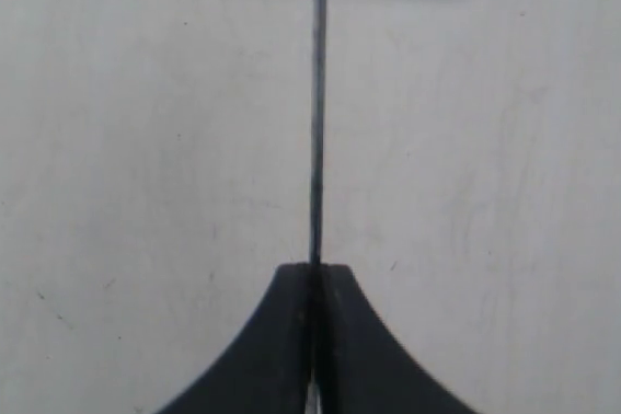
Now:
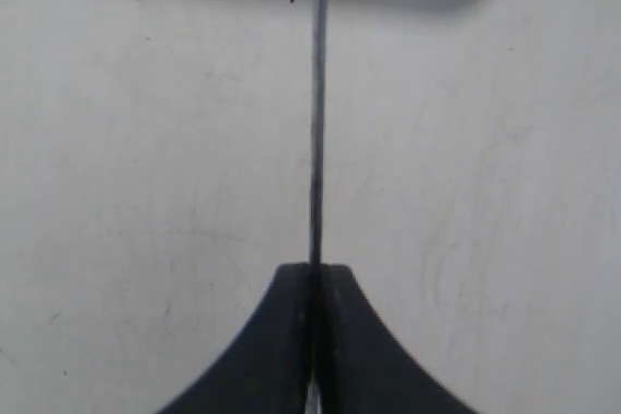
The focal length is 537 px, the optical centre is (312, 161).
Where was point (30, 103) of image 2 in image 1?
[82, 87]
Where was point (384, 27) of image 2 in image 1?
[401, 0]
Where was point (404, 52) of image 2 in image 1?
[421, 22]
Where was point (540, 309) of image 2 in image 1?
[568, 265]
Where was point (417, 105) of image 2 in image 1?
[436, 72]
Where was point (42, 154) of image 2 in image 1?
[94, 133]
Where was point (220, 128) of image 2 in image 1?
[253, 102]
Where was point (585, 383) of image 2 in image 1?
[618, 338]
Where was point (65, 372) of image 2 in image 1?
[120, 338]
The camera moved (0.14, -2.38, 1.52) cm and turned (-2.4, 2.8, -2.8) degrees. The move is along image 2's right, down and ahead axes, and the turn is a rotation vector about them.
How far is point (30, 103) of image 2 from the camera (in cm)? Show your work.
Match in image 1: (82, 87)
Lens distortion: small
Corrected for the turn = (82, 87) rotated by (2.4, -2.8, 2.8) degrees = (53, 50)
Parallax in y = 50 - 103 = -53 px
Pixels from centre = 50 - 161 = -111 px
Depth = (focal length × move down - pixels from centre × move ahead) / parallax = (537 × (-2.38) - (-111) × 1.52) / (-53) = (-1278.06 - (-168.72)) / (-53) = -1109.34 / (-53) = 20.9 cm
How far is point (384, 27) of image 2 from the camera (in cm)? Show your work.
Match in image 1: (401, 0)
Lens distortion: small
Corrected for the turn = (401, 0) rotated by (2.4, -2.8, 2.8) degrees = (384, -20)
Parallax in y = -20 - 27 = -47 px
Pixels from centre = -20 - 161 = -181 px
Depth = (focal length × move down - pixels from centre × move ahead) / parallax = (537 × (-2.38) - (-181) × 1.52) / (-47) = (-1278.06 - (-275.12)) / (-47) = -1002.94 / (-47) = 21.3 cm
